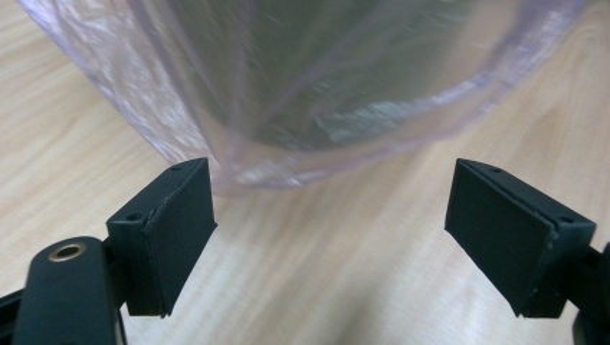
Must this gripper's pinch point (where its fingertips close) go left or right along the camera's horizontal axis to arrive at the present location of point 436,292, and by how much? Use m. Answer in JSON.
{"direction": "right", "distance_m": 0.048}

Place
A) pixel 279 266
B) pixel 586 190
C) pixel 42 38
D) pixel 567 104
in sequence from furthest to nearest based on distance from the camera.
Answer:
1. pixel 42 38
2. pixel 567 104
3. pixel 586 190
4. pixel 279 266

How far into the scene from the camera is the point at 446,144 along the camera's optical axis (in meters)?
0.184

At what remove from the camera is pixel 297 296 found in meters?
0.134

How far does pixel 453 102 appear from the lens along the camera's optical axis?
205mm

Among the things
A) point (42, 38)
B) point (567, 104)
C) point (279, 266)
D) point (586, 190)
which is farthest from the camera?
point (42, 38)

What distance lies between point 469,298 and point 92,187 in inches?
7.49

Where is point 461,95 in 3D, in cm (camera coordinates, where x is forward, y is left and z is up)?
(20.8, -10.5, 5.2)

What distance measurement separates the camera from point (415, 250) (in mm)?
146

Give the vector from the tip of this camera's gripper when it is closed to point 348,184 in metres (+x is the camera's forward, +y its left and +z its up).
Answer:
(0.052, -0.014, 0.001)

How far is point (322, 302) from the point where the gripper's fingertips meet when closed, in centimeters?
5.1

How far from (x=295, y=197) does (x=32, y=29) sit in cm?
26.0

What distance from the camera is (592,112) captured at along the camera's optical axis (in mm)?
202

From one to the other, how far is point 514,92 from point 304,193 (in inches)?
6.51

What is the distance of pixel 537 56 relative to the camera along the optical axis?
234mm

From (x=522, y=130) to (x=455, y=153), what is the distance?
5.2 centimetres

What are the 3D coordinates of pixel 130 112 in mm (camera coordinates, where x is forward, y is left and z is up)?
(193, 109, 37)

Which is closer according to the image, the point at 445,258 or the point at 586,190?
the point at 445,258

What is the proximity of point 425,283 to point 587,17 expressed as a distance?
0.971 feet

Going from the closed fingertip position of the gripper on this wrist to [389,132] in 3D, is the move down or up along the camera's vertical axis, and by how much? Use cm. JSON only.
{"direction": "up", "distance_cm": 3.1}

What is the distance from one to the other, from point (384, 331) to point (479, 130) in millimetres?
135

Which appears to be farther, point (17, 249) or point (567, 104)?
point (567, 104)

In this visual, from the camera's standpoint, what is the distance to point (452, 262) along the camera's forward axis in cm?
14.3

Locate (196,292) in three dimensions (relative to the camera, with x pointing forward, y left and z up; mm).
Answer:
(134, 47, -52)

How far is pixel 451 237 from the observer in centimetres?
15.0

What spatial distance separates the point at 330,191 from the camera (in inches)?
6.41

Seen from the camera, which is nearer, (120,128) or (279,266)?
(279,266)
